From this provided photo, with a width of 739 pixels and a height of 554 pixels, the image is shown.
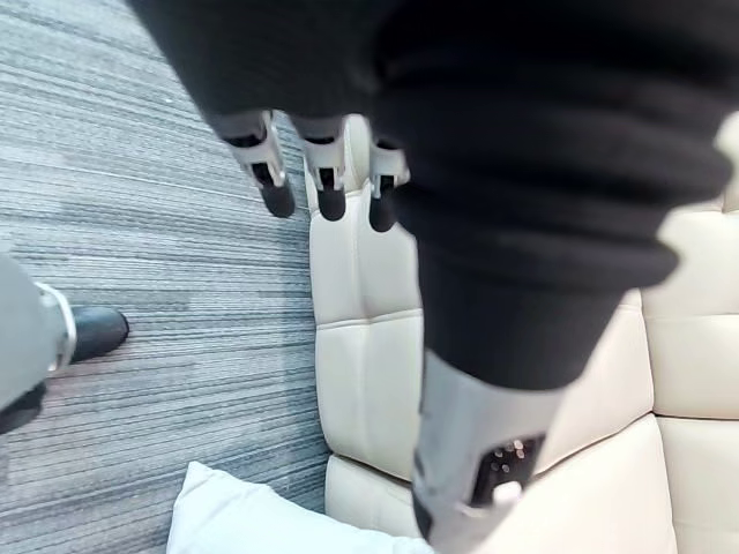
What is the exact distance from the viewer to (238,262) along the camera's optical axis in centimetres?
57.8

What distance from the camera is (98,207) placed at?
482 mm

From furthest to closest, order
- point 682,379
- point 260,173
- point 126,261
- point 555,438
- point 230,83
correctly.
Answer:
point 682,379
point 126,261
point 555,438
point 260,173
point 230,83

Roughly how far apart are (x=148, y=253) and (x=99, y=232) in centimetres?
6.2

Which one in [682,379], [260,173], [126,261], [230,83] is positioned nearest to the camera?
[230,83]

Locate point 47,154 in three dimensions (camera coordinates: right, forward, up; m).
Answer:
(-0.439, 0.457, 0.178)

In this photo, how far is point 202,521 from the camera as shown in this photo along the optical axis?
419 mm

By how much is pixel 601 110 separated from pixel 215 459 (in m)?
0.610

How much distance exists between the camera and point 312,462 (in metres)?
0.604

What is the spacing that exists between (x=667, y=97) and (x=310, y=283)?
0.630 metres

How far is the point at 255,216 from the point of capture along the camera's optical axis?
607 mm

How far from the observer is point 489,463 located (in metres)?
0.069

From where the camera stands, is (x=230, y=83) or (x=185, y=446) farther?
(x=185, y=446)

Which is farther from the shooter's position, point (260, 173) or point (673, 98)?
point (260, 173)

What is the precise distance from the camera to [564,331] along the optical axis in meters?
0.054

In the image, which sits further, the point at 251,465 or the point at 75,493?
the point at 251,465

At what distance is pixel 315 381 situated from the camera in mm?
629

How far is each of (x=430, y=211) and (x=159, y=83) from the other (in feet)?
2.232

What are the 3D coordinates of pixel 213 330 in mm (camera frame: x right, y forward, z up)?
(-258, 541, -66)

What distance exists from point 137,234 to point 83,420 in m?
0.254

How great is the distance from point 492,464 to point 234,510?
0.444 meters

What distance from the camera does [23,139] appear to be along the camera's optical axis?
0.444 m

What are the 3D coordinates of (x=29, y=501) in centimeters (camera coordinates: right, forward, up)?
(-41.1, 40.0, -25.1)
